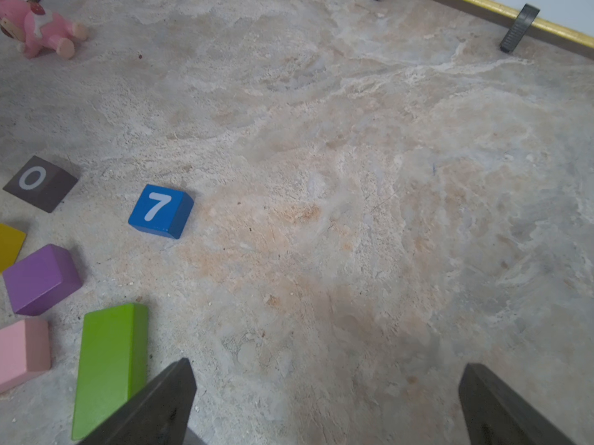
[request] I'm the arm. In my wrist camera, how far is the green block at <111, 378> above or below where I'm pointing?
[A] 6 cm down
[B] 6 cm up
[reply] A
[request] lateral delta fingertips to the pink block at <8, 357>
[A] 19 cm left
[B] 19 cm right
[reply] A
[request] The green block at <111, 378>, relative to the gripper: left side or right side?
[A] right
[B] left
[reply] B
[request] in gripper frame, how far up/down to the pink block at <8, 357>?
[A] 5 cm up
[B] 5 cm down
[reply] B
